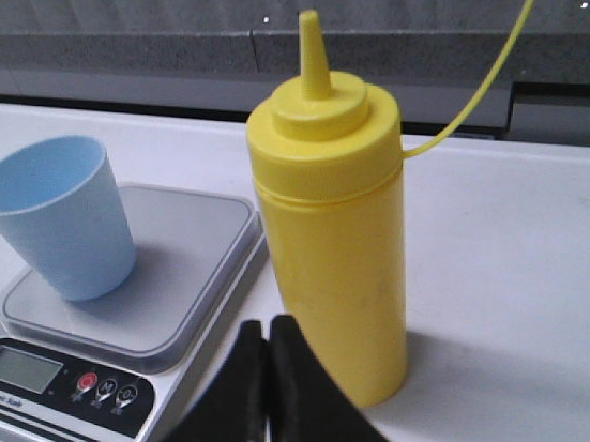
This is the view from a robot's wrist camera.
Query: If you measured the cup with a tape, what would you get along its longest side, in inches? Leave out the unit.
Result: 3.9
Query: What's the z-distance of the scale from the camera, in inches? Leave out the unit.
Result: 12.1
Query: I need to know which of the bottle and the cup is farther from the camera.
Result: cup
